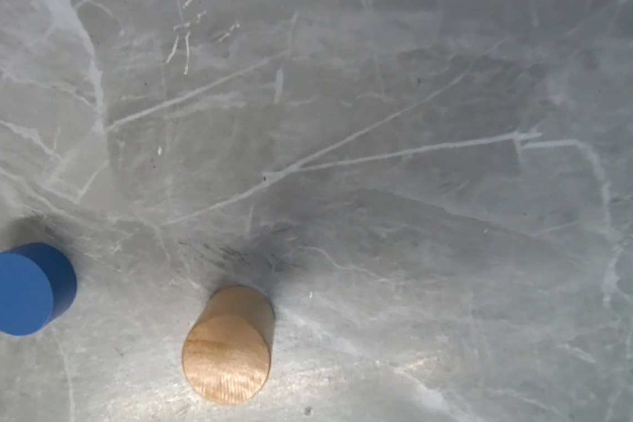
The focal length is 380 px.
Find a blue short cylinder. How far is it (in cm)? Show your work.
Location: (25, 279)
Edge pixels: (5, 252), (46, 323)
Span in the image = √((46 − 5)² + (323 − 252)²) = 82 px
True span ≈ 2.8 cm
Distance from the camera = focal length × true span / span in the image = 380 × 2.8 / 82 = 13.0 cm
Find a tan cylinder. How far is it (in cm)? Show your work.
Location: (227, 342)
Edge pixels: (185, 341), (270, 348)
Span in the image = √((270 − 185)² + (348 − 341)²) = 85 px
True span ≈ 2.8 cm
Distance from the camera = focal length × true span / span in the image = 380 × 2.8 / 85 = 12.5 cm
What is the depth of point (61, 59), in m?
0.137
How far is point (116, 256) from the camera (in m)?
0.149
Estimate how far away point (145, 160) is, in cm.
14.2
